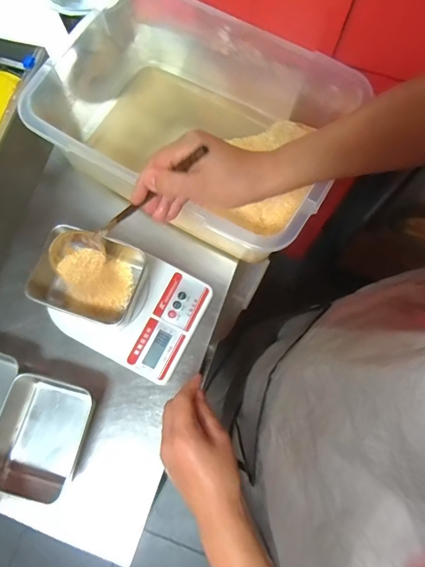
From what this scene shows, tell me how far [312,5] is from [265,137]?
0.662 ft

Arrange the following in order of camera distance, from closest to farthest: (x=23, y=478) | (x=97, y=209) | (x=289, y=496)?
(x=289, y=496)
(x=23, y=478)
(x=97, y=209)

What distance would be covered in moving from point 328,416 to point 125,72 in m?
0.650

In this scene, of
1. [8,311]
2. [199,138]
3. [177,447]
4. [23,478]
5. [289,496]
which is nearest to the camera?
[289,496]

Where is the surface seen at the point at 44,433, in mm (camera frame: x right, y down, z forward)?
(-225, 199, 530)

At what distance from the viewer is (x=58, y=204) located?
0.647 meters

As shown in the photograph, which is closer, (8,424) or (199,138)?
(199,138)

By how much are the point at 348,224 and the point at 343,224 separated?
1.6 cm

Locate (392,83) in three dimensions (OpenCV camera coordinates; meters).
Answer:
(0.303, -0.337, 0.669)

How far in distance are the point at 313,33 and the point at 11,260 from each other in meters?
0.596

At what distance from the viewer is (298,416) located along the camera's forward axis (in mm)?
306

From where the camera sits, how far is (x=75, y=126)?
24.20 inches

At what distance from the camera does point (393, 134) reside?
35.6cm

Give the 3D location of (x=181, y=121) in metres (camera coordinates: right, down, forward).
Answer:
(-0.054, -0.278, 0.674)

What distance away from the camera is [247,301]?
943 millimetres

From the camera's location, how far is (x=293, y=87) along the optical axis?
0.593 metres

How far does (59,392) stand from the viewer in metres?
0.544

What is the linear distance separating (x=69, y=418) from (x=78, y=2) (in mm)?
656

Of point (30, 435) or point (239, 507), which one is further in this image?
point (30, 435)

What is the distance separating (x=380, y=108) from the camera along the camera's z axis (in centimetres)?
35.4

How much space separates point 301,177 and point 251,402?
0.242 m

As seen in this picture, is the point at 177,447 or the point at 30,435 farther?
the point at 30,435

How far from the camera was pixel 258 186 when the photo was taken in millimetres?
370
